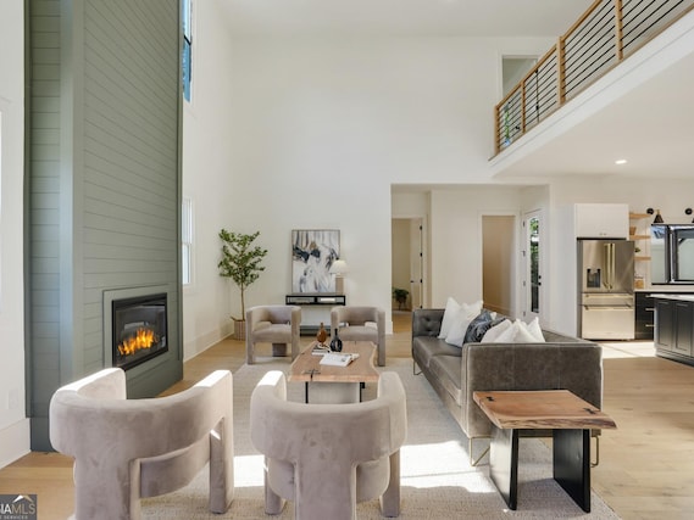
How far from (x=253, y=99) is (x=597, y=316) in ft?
22.7

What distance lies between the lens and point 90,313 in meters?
2.97

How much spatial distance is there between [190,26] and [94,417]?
5967mm

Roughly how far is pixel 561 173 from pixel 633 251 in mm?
1667

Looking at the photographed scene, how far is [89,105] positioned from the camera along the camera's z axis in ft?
9.69

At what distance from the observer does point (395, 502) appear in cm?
205

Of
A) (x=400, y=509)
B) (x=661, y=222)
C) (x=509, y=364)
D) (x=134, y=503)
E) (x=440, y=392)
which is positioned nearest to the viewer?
(x=134, y=503)

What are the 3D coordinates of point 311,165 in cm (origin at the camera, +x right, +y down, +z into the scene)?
(-64, -173, 758)

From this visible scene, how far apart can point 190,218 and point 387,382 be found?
4686mm

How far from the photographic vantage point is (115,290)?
325cm

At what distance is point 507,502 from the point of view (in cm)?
215

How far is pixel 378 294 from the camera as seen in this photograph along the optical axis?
7.60 m

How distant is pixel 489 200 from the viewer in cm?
845

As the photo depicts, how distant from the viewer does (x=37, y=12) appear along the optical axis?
9.11 feet

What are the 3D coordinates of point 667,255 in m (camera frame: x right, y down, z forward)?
(5.65, -0.09, 7.30)

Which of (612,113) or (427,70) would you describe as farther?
(427,70)

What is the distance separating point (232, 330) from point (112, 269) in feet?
14.3

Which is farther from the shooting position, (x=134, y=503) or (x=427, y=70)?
(x=427, y=70)

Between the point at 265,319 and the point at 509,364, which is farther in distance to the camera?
the point at 265,319

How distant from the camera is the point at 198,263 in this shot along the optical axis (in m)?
5.99

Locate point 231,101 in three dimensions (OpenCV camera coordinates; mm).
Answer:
(-2100, -2877, 7582)

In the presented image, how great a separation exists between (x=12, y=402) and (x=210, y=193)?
4317mm

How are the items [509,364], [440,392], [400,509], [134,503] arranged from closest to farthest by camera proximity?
1. [134,503]
2. [400,509]
3. [509,364]
4. [440,392]
